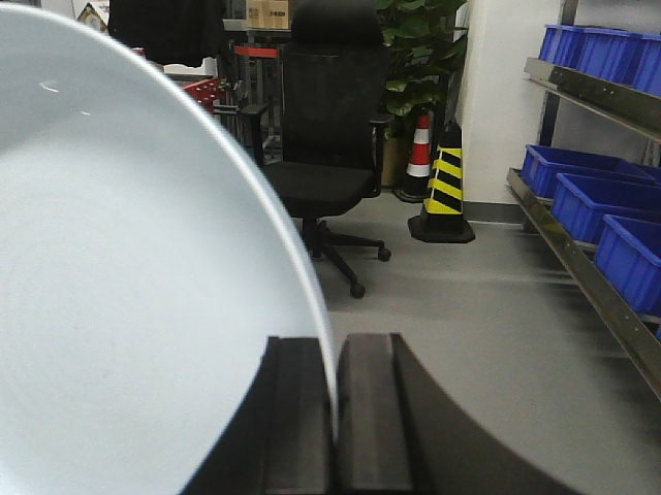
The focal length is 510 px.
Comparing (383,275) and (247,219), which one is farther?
(383,275)

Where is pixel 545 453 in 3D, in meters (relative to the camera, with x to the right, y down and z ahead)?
(0.596, 0.611, 1.405)

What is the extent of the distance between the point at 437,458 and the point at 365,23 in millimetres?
2192

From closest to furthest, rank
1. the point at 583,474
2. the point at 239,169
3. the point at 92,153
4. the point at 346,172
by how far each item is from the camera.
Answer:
the point at 239,169 < the point at 92,153 < the point at 583,474 < the point at 346,172

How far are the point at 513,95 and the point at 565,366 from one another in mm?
1412

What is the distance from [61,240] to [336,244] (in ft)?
7.273

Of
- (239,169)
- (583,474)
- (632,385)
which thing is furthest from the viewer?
(632,385)

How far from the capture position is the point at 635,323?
4.430 feet

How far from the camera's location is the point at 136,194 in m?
0.147

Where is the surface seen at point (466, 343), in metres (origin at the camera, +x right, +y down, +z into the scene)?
(0.500, 0.412, 1.842)

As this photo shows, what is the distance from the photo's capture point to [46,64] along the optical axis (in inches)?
5.33

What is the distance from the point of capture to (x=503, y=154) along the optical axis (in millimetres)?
2678

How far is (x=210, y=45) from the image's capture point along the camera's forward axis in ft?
7.435

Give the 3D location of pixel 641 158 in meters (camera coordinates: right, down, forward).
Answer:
(1.541, -0.346, 2.527)

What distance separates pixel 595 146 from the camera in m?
2.562

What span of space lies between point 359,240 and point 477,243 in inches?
25.54

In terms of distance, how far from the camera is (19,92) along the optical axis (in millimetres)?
145

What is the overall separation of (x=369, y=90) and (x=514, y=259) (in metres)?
1.058

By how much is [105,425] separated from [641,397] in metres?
1.842

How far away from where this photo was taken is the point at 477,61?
2.580m

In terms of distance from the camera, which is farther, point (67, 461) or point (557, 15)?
point (557, 15)

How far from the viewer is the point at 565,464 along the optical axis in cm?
137.0

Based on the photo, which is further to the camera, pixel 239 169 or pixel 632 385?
pixel 632 385
